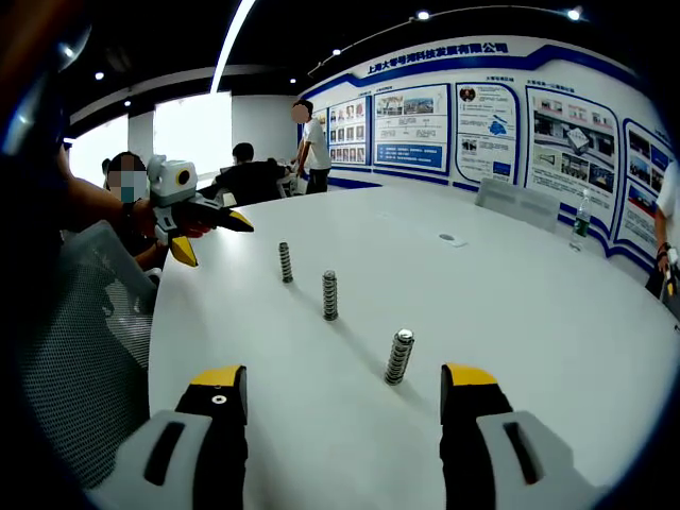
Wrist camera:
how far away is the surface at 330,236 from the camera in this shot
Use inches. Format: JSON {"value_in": 19.2}
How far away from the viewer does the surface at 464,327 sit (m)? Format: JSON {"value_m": 0.228}
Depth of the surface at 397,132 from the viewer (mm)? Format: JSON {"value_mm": 2321}
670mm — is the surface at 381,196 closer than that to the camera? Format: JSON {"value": false}
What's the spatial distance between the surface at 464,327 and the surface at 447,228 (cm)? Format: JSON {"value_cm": 39.3}
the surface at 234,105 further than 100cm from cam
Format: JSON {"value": true}
